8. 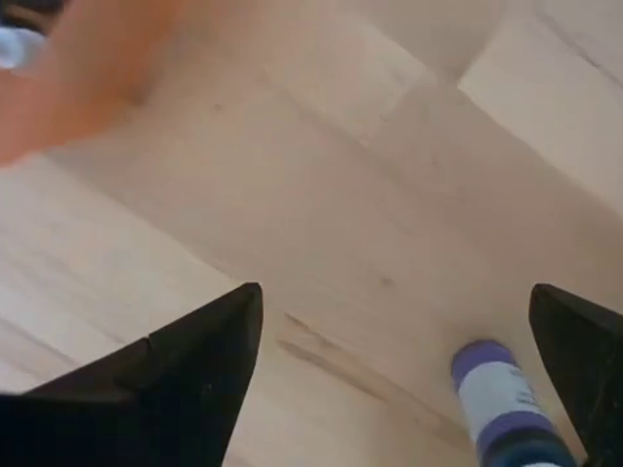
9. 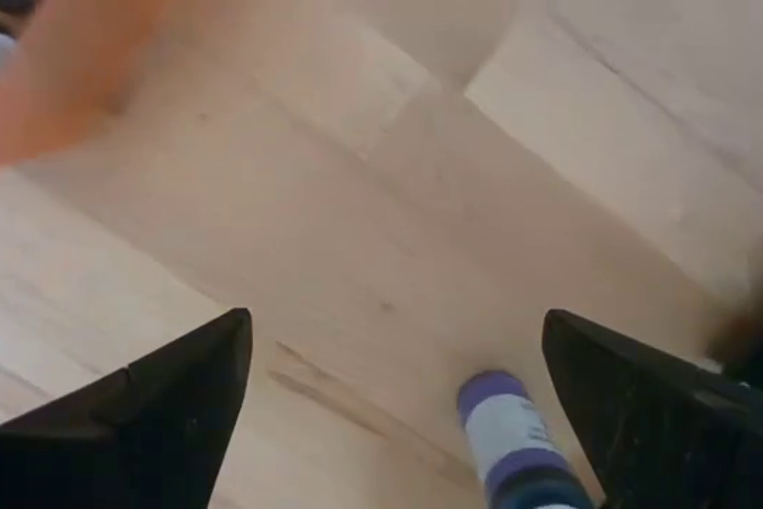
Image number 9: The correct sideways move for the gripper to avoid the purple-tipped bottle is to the left.
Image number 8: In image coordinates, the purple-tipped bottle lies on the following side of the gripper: right.
